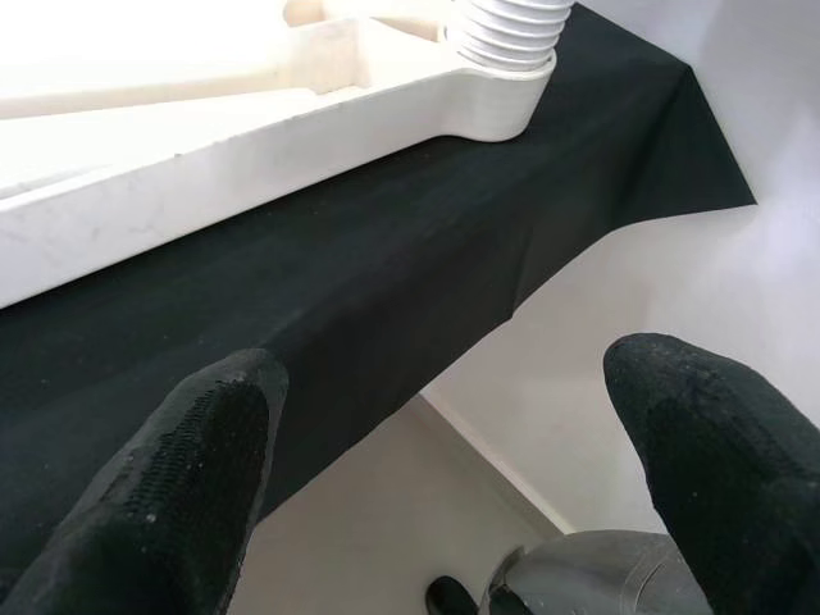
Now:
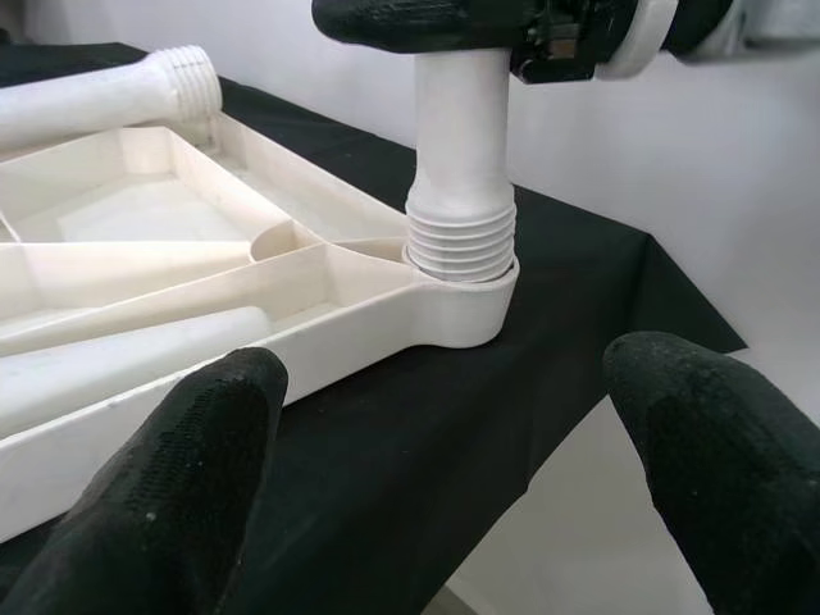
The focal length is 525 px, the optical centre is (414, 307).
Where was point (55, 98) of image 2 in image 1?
out of view
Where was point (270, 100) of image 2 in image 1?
out of view
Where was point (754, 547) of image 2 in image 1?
on the gripper
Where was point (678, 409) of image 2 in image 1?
on the gripper
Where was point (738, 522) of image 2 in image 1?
on the gripper
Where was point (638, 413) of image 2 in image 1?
on the gripper
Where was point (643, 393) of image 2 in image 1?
on the gripper
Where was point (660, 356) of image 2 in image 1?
on the gripper
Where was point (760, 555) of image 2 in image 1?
on the gripper
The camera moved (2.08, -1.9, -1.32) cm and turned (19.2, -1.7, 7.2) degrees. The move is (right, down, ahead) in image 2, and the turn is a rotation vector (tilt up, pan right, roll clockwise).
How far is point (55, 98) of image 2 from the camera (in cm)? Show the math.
Match in image 1: out of view, so can't triangulate
Depth by eye: about 34.2 cm
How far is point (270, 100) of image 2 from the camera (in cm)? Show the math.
Match in image 1: out of view, so can't triangulate
Depth by eye: about 55.9 cm
